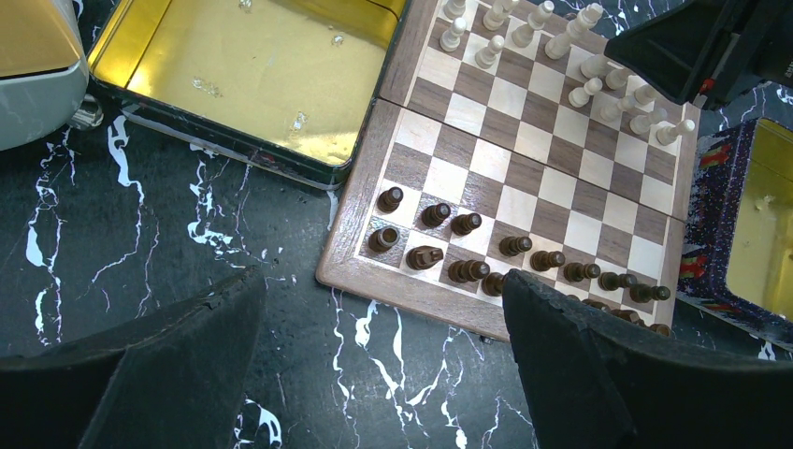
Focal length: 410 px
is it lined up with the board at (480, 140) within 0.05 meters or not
No
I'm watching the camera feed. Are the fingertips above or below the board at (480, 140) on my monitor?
Below
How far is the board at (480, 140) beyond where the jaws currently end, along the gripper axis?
Approx. 17.5 centimeters
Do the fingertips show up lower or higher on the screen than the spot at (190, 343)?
Higher
